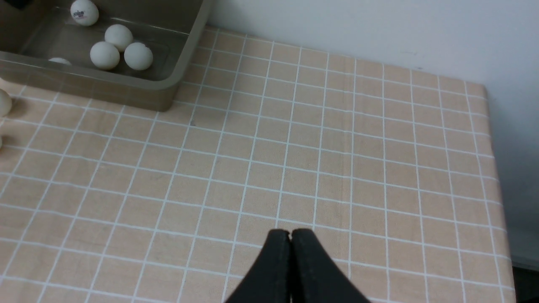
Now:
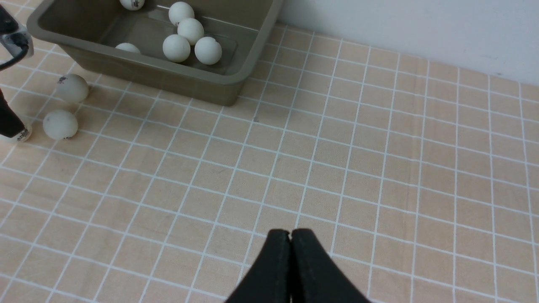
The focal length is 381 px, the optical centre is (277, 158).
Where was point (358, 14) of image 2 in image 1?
[287, 16]
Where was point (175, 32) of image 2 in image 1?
[102, 39]
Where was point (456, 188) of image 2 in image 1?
[385, 176]
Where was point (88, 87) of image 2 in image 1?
[11, 100]
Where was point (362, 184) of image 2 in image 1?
[299, 180]
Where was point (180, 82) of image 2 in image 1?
[110, 90]
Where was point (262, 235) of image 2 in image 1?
[206, 237]
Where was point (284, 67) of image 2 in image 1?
[218, 70]
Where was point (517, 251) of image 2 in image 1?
[442, 229]
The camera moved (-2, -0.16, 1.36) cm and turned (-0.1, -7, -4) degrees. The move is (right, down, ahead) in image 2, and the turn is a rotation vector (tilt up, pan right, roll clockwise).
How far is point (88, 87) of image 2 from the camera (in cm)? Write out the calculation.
Same point in image 1: (11, 100)
Lens distortion: small
With the camera's turn undone = (11, 100) rotated by (0.1, 7, 4) degrees = (79, 88)
Parallax in x = 79 − 88 = -9 px, too small to triangulate
Depth ≈ 54.1 cm
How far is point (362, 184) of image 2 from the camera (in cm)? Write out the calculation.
Same point in image 1: (299, 180)
Lens distortion: small
With the camera's turn undone = (299, 180) rotated by (0.1, 7, 4) degrees = (345, 183)
Parallax in x = 345 − 362 = -17 px
Pixels from centre = 345 − 277 = 68 px
Depth = (focal length × move right − pixels from centre × move ahead) ÷ parallax = (381 × (-2) − 68 × 1.36) ÷ (-17) = (-762 − 92.48) ÷ (-17) = -854.48 ÷ (-17) = 50.3 cm
